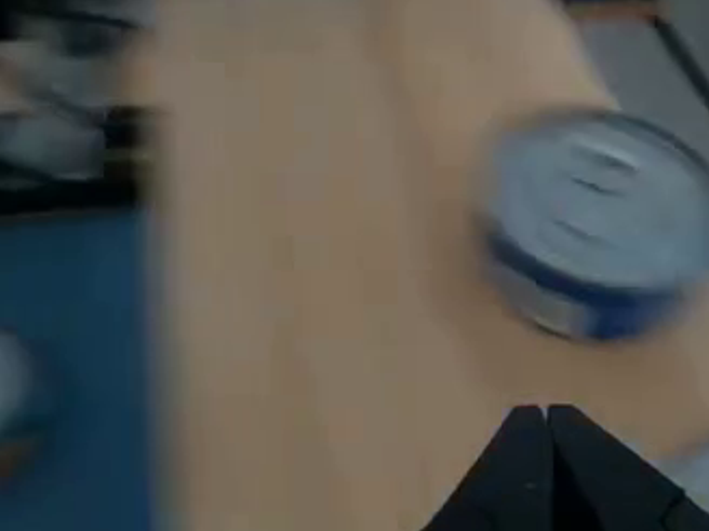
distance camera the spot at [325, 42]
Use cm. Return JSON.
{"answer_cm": 34.3}
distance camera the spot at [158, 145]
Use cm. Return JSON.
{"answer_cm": 29.8}
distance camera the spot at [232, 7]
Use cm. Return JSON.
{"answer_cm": 36.1}
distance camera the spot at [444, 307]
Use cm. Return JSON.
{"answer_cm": 24.1}
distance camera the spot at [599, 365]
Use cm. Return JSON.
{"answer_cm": 22.3}
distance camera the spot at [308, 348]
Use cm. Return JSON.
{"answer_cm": 23.2}
